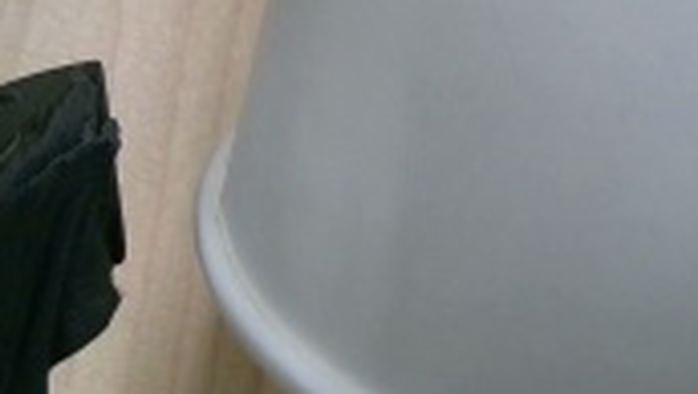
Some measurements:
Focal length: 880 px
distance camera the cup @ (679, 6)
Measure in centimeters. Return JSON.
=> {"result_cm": 4.9}
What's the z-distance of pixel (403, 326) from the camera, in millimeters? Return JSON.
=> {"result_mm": 61}
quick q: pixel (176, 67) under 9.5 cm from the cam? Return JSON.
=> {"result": false}
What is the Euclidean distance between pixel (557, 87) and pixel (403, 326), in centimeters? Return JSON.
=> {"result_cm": 2.0}
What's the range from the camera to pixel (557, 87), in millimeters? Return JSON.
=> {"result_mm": 52}
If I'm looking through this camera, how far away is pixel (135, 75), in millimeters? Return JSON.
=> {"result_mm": 159}
